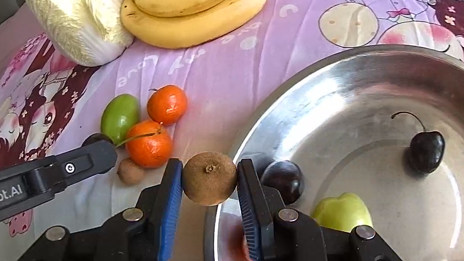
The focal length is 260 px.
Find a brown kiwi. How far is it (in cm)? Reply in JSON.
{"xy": [209, 179], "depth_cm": 10.8}
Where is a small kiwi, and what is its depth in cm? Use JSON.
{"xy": [130, 172], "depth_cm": 20.4}
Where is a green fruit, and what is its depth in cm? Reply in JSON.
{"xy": [343, 212], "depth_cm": 11.2}
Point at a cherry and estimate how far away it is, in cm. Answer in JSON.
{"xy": [425, 146], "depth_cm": 11.7}
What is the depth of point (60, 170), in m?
0.110
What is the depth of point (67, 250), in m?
0.061
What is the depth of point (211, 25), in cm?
26.5
